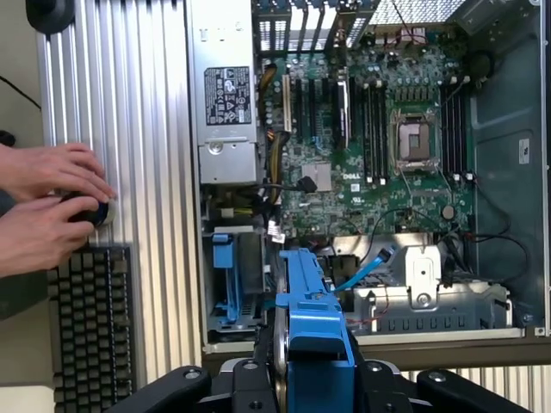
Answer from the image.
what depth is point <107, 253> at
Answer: Roughly 52.1 centimetres.
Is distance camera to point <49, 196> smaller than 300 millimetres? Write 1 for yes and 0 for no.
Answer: 0
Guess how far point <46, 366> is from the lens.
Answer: 71.2 centimetres from the camera.
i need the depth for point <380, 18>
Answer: Somewhere near 46.7 centimetres.
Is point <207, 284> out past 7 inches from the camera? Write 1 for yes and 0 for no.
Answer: 1
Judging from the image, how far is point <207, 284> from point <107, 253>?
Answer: About 21.7 centimetres, straight-line.
